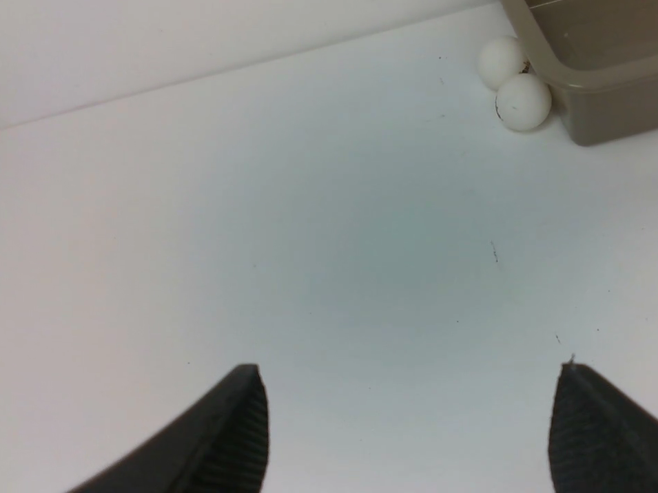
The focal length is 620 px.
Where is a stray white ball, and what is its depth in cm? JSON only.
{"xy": [504, 61], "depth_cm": 45.6}
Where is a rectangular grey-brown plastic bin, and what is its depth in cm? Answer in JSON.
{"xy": [648, 61], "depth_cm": 35.6}
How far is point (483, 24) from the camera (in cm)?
53.8
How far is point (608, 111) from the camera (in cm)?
39.6
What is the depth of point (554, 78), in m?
0.360
